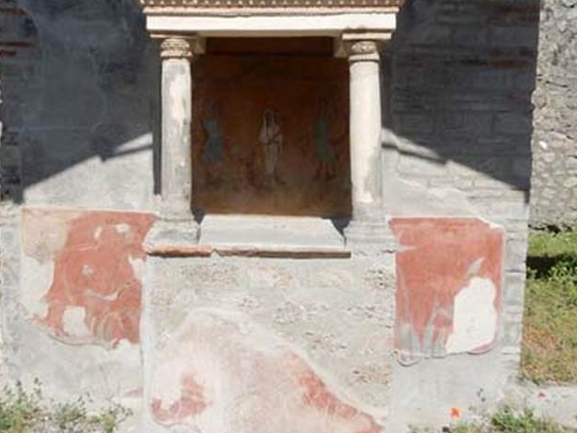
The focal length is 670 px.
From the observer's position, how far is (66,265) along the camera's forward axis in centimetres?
401

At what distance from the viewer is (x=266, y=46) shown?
12.9 ft

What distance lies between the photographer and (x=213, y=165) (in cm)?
404

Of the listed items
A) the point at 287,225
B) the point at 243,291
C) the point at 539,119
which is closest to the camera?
the point at 243,291

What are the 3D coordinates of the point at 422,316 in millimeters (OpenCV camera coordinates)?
(796, 593, 4162)

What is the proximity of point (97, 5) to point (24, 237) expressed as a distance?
4.79 feet

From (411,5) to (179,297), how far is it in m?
2.14

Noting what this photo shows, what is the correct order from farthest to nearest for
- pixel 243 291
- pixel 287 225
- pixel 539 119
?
1. pixel 539 119
2. pixel 287 225
3. pixel 243 291

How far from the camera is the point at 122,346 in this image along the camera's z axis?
410 centimetres

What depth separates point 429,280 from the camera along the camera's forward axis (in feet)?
13.5

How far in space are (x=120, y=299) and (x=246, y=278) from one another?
115 cm

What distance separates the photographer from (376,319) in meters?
3.29

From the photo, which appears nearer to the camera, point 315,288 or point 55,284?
point 315,288

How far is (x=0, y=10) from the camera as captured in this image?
3816 millimetres

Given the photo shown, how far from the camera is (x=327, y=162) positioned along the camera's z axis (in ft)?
13.4

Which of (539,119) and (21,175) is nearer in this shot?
(21,175)

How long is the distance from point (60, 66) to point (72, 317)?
151 centimetres

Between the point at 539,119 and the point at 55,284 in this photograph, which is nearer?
the point at 55,284

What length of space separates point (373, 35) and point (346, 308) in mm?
1295

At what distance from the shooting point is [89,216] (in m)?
3.98

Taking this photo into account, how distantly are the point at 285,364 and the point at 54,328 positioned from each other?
1.60 m

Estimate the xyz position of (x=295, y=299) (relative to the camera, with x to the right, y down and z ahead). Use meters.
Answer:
(0.03, 0.40, 3.28)

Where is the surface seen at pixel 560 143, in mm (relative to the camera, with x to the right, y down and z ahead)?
(3618, -984, 9223)
